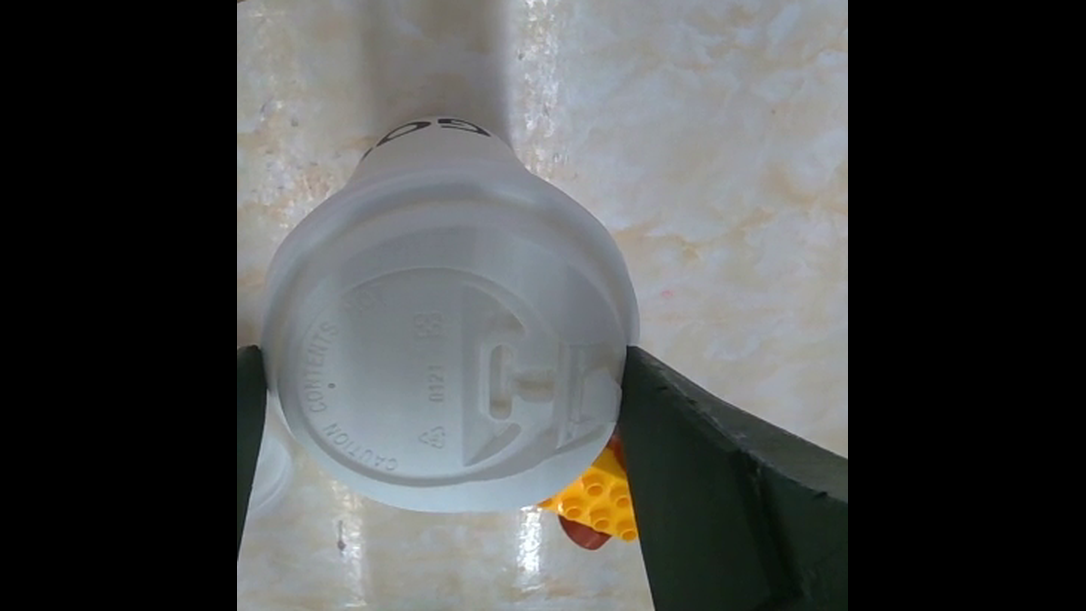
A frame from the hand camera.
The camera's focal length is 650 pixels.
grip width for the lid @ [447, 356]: 83 millimetres
